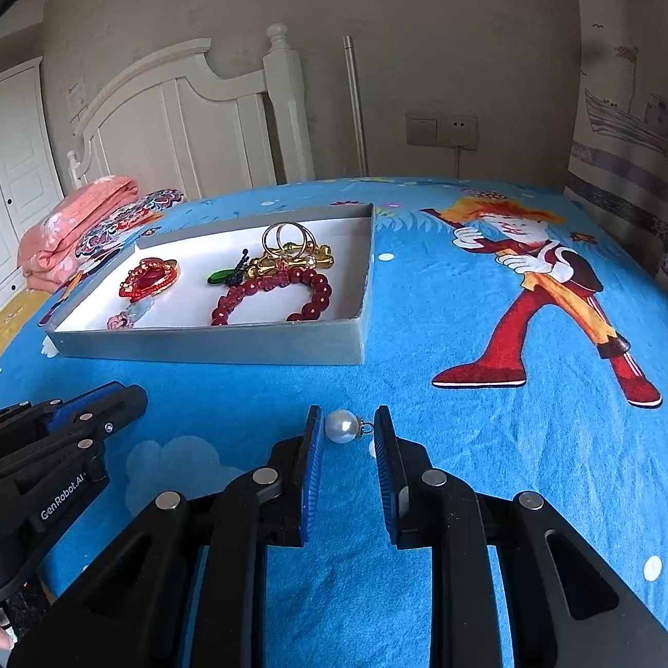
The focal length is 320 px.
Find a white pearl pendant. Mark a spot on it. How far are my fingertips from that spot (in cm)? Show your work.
Where the fingertips would meet: at (350, 427), depth ≈ 12.9 cm
White pearl pendant: at (342, 425), depth ≈ 12.4 cm
Forward = object depth − fingertip depth = 12.4 − 12.9 = -0.5 cm
Right of the fingertips ≈ -0.3 cm
Down from the fingertips ≈ -0.2 cm
Total distance = √(forward² + right² + down²) = √((-0.5)² + (-0.3)² + (-0.2)²) = 0.6 cm
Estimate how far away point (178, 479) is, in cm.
12.9
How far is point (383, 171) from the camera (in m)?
0.751
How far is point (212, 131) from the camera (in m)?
0.770
